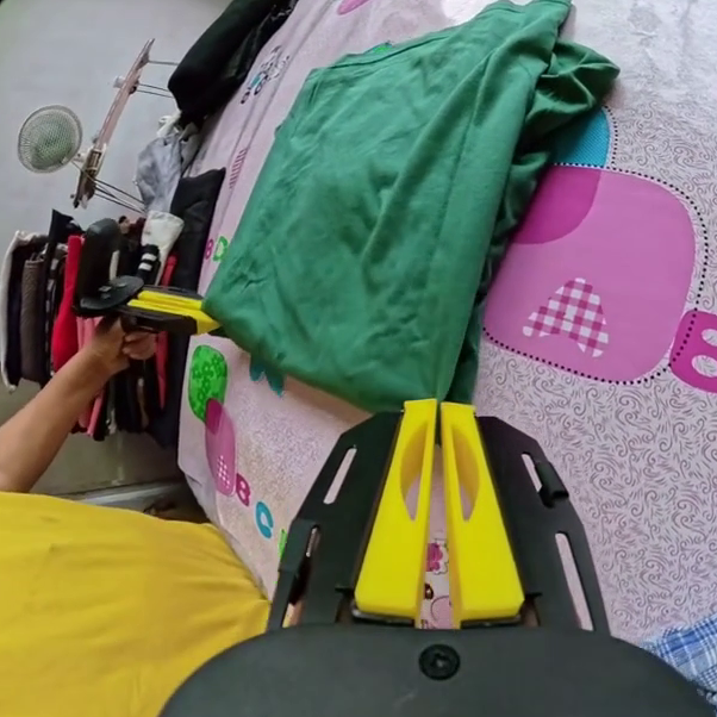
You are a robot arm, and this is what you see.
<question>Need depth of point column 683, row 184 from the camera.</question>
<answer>It's about 12 cm away.</answer>
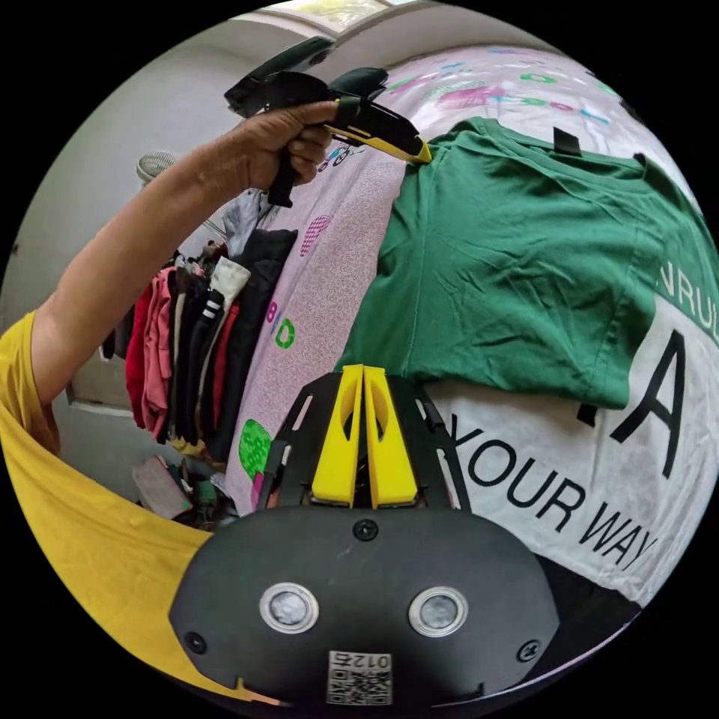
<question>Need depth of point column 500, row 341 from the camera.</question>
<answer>It's about 11 cm away.</answer>
